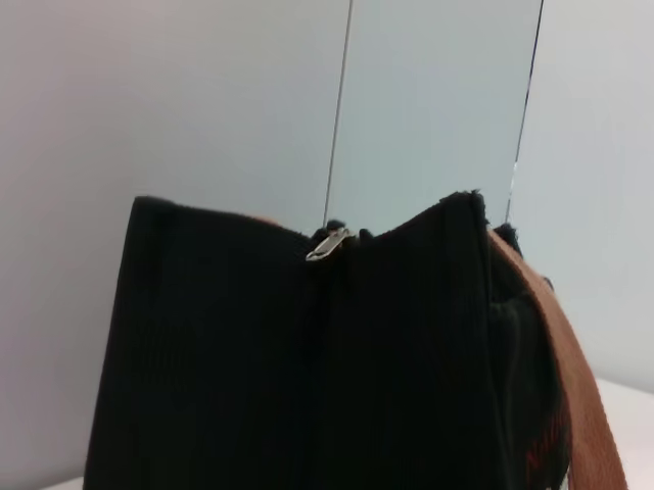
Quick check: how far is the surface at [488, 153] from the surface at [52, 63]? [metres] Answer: 0.607 m
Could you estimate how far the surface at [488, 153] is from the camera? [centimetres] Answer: 82.9 cm
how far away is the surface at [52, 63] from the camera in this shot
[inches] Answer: 13.8 in
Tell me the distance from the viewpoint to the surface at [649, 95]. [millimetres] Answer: 798 mm
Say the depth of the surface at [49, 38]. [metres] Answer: 0.347 m
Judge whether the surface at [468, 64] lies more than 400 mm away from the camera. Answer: Yes
